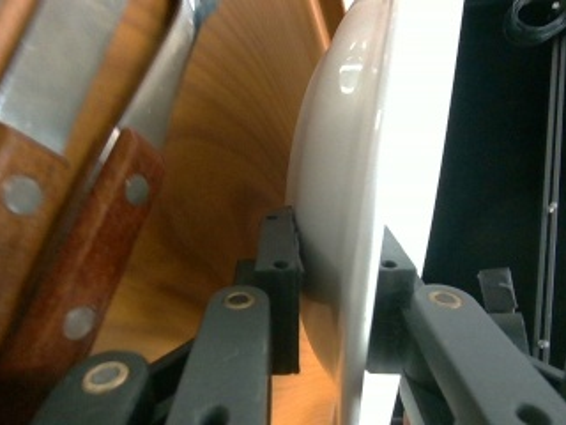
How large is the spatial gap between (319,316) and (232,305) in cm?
2.7

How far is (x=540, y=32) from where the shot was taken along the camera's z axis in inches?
45.30

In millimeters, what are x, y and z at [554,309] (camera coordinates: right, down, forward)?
(723, 257, 1009)

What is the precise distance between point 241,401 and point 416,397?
0.120ft

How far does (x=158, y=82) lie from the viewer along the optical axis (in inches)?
3.49

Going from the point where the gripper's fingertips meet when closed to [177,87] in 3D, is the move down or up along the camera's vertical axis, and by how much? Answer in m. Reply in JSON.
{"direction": "up", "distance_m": 0.038}

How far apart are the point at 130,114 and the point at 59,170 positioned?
2.2cm

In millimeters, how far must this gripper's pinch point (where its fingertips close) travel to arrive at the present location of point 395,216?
97

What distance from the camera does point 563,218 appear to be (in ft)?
3.421

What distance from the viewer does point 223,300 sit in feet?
0.234

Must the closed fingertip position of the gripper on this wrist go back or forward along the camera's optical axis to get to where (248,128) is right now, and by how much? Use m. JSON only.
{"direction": "forward", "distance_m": 0.029}

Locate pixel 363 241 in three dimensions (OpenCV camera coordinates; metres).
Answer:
(0.015, 0.005, 0.070)

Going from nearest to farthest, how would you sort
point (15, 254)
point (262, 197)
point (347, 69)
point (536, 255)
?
point (15, 254)
point (347, 69)
point (262, 197)
point (536, 255)

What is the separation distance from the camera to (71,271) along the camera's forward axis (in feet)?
0.222

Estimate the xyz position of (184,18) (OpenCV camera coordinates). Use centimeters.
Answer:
(-2.4, -4.7, 9.3)

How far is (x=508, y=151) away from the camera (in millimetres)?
1137

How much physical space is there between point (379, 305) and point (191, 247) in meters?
0.063

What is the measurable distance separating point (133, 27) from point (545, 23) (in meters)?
1.472

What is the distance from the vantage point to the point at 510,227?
1.085 m

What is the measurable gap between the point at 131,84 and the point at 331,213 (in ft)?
0.177

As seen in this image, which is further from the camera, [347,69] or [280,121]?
[280,121]

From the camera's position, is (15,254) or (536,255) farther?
(536,255)

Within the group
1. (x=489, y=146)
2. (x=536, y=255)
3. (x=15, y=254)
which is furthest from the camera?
(x=489, y=146)

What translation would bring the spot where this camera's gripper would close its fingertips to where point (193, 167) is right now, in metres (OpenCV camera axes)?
(-0.037, -0.020, 0.001)

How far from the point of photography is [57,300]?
66 millimetres

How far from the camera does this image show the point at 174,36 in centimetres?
9.1

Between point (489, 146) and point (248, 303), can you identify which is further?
point (489, 146)
